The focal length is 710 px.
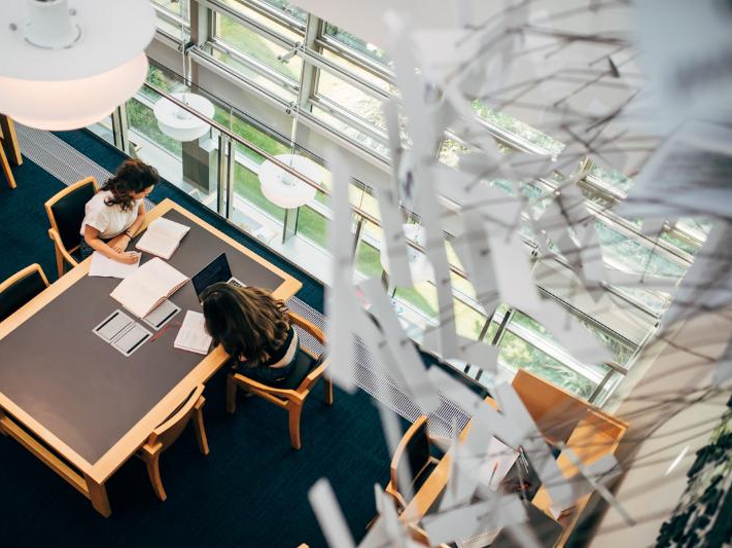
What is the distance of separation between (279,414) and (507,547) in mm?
3036

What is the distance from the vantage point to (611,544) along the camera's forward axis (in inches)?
114

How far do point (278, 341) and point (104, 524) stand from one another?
5.26ft

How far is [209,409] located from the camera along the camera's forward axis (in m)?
5.03

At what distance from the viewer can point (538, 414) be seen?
457 centimetres

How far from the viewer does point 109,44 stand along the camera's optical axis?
236 centimetres

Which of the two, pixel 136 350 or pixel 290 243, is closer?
pixel 136 350

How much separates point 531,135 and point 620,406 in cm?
374

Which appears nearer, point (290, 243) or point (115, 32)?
point (115, 32)

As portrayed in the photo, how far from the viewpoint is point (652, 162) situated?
3.11 ft

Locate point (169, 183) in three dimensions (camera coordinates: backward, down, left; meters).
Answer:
(-6.29, -0.81, 1.75)

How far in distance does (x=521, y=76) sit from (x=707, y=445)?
69cm

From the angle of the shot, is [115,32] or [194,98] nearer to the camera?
[115,32]

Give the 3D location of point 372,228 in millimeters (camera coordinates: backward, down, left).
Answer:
(-5057, -322, -43)

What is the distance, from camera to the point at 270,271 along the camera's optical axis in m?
4.85

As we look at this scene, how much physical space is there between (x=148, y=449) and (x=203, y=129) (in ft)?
8.49

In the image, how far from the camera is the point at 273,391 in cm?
438

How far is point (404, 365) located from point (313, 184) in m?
3.95

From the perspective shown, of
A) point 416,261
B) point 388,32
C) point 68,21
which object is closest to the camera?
point 388,32

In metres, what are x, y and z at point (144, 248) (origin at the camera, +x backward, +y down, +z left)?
(-4.77, -0.17, 1.50)

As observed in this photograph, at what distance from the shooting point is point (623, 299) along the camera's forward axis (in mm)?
1306

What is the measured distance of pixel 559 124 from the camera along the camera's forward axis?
122cm

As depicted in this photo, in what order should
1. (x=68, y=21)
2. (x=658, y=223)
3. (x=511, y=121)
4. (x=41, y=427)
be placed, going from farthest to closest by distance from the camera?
(x=511, y=121)
(x=41, y=427)
(x=68, y=21)
(x=658, y=223)
